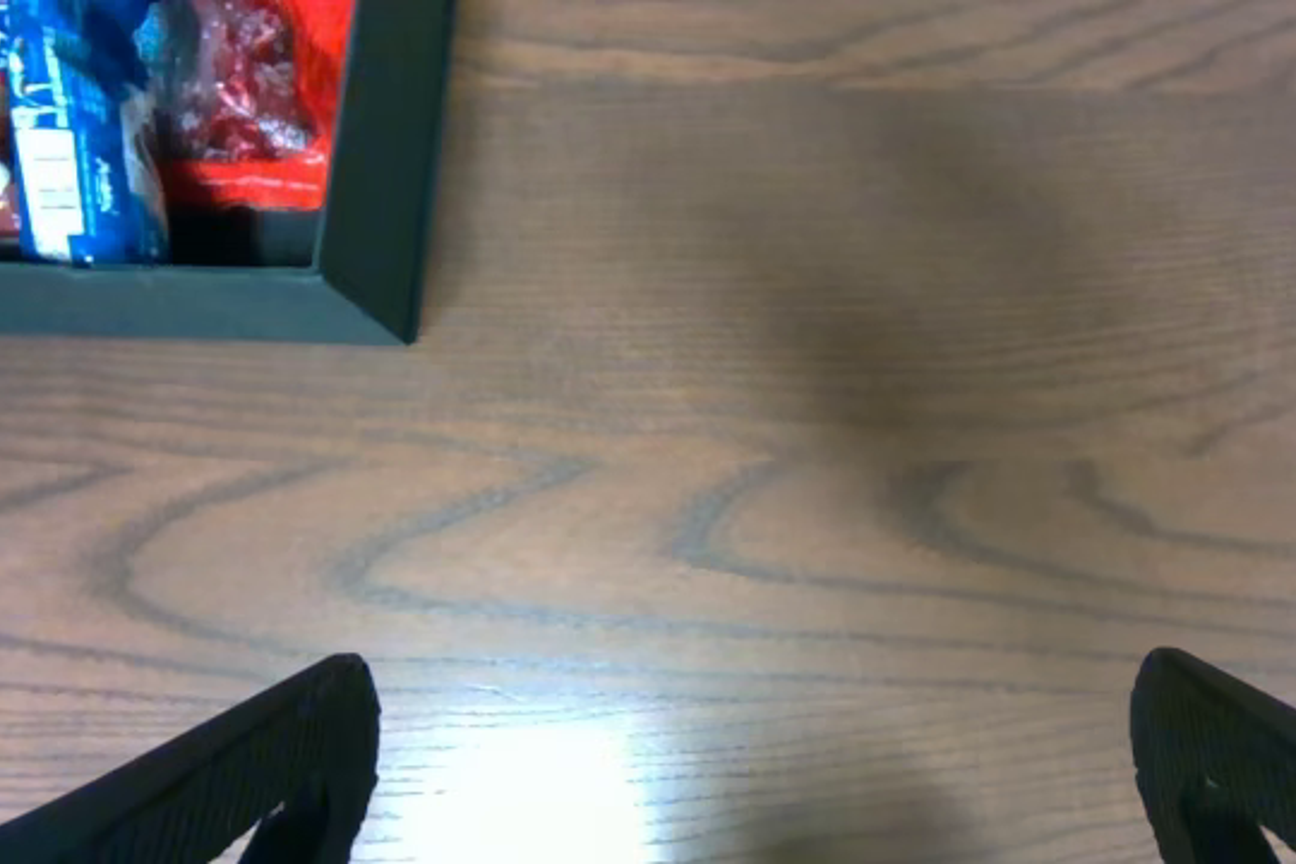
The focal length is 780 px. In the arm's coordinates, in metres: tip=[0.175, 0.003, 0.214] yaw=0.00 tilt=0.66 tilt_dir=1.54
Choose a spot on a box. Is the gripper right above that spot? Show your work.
Box: at (298, 277)
Where the gripper would land: (726, 643)
Offset right in the picture ~ -0.139 m
Offset up in the picture ~ 0.115 m
Picture right, in the arm's axes = (cos(yaw), sin(yaw)) = (cos(0.00), sin(0.00)) = (1.000, 0.000)
Picture up, in the arm's axes = (-sin(yaw), cos(yaw)) = (0.000, 1.000)
Move = offset right * picture right + offset up * picture up = -0.139 * (1.000, 0.000) + 0.115 * (0.000, 1.000) = (-0.139, 0.115) m
New position = tip + move = (0.175, 0.003) + (-0.139, 0.115) = (0.036, 0.118) m
Length of the move = sqrt((-0.139)**2 + 0.115**2) = 0.180 m
Lined up (within 0.02 m)? 0.180 >= 0.02, so no
